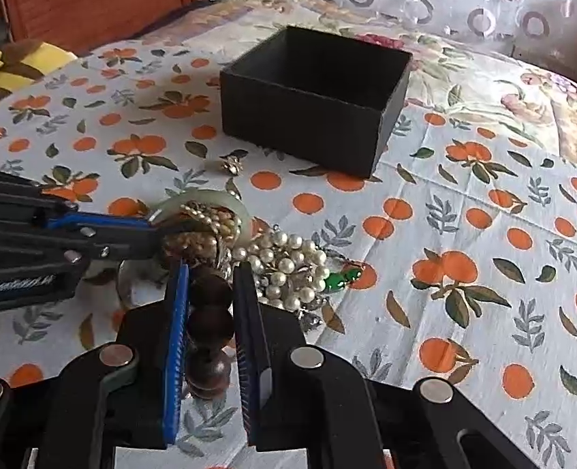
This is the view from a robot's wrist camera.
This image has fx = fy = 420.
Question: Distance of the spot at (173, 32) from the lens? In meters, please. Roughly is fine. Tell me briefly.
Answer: Roughly 1.00 meters from the viewpoint.

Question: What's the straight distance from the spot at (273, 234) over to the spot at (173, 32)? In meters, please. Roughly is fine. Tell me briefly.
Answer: Best guess: 0.98 meters.

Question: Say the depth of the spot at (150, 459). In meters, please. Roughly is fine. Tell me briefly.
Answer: It's roughly 0.16 meters from the lens.

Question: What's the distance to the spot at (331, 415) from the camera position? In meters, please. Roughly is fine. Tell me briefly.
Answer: Roughly 0.07 meters from the viewpoint.

